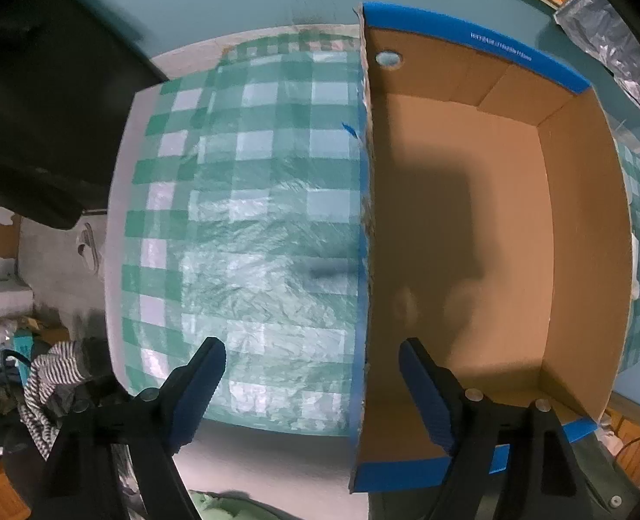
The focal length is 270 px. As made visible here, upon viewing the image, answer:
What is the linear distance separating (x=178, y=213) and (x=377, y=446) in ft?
0.851

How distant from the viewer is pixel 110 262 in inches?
9.20

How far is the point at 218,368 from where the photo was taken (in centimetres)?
9.8

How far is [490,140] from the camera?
8.19 inches

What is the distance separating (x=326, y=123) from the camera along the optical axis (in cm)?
22.2

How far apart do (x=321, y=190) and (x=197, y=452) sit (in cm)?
75.3

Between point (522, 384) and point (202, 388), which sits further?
point (522, 384)

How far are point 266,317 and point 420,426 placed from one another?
0.156 metres

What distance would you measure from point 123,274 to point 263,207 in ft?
0.579

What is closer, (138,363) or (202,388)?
(202,388)

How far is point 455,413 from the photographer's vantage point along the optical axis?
0.064 meters

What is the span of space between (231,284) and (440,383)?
0.190m

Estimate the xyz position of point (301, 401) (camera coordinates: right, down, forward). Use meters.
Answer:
(-0.016, 0.128, 0.216)

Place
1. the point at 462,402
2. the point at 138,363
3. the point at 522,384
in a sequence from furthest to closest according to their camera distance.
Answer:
the point at 138,363
the point at 522,384
the point at 462,402

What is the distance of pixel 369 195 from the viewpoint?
105mm

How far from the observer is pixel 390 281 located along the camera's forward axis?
8.35 inches

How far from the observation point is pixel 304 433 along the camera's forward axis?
214mm

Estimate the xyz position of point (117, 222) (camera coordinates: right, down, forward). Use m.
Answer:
(-0.227, -0.045, 0.234)

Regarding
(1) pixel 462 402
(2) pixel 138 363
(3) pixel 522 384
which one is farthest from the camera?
(2) pixel 138 363

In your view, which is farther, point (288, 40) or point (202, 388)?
point (288, 40)

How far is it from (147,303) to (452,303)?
0.293 metres

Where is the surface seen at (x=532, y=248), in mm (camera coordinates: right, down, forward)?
(213, -13, 203)

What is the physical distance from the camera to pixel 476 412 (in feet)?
0.204
